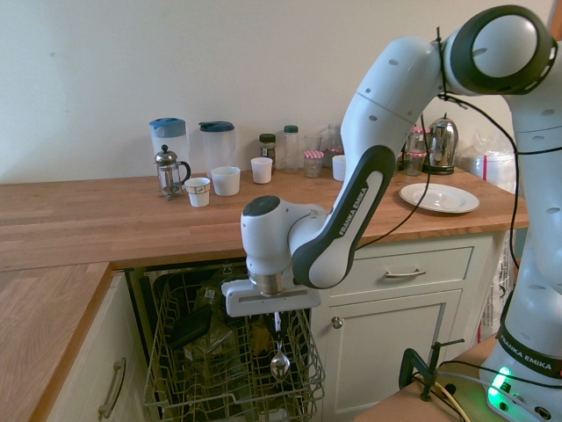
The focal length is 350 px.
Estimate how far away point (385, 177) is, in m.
0.536
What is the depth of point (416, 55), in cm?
50.3
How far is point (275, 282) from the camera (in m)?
0.670
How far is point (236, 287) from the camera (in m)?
0.706
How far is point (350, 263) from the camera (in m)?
0.579
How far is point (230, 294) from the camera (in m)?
0.708
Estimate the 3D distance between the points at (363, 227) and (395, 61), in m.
0.251
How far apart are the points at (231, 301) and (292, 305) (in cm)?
12.7
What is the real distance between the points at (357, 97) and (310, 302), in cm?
41.5
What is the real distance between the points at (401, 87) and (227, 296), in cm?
49.4
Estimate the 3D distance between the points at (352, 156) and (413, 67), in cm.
15.1
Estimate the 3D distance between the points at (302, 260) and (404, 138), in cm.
25.2
